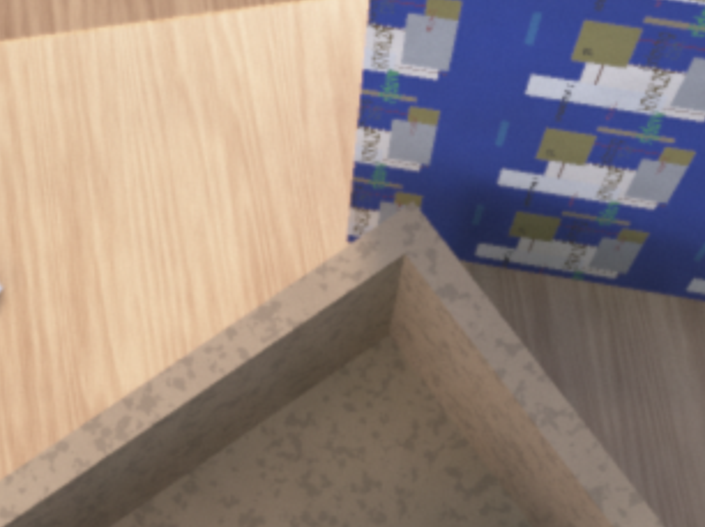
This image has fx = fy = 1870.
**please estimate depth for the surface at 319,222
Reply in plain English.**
The camera sees the surface at 319,222 at a depth of 0.515 metres.

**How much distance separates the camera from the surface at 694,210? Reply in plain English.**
The depth at the surface at 694,210 is 0.447 metres.

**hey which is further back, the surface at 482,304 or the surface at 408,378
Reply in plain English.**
In this photo, of the surface at 482,304 and the surface at 408,378, the more distant one is the surface at 408,378.

